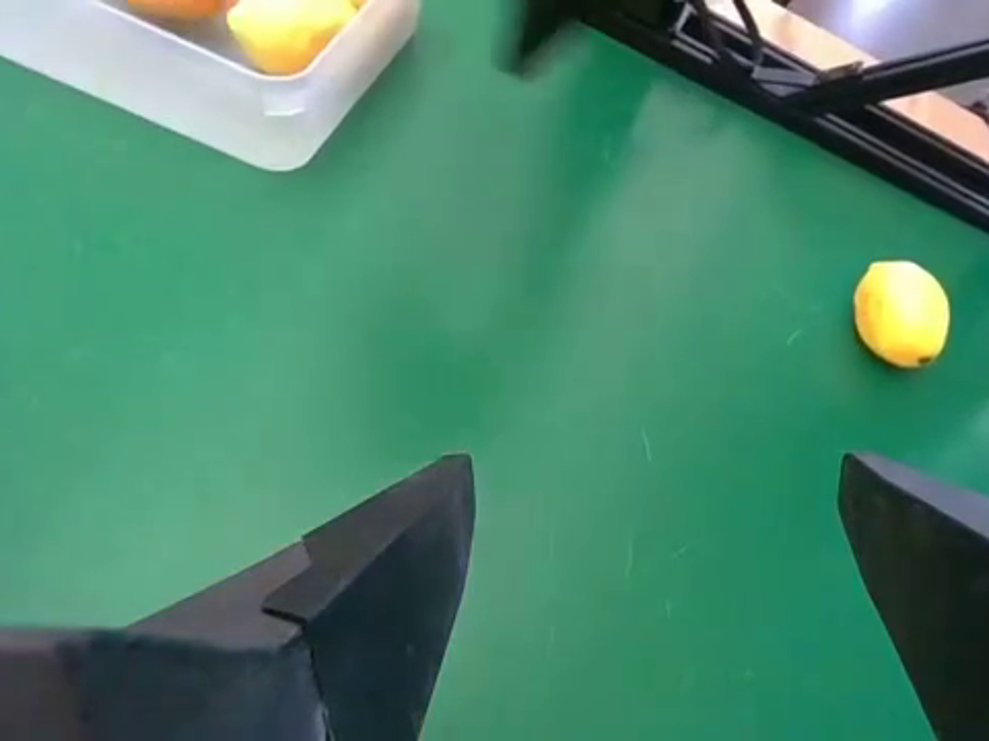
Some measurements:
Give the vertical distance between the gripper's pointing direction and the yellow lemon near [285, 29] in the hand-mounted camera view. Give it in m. up 0.109 metres
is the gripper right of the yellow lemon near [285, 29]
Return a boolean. true
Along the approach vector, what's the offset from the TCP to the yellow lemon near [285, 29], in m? approximately 0.293 metres
